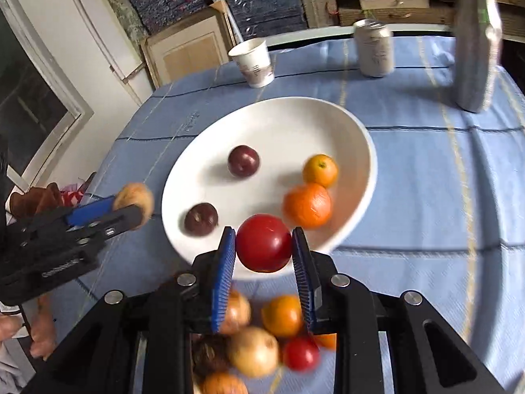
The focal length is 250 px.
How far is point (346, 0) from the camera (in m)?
1.02
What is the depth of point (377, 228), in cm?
21.7
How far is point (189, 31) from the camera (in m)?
1.17
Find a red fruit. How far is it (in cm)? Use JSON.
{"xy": [264, 242], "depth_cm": 11.3}
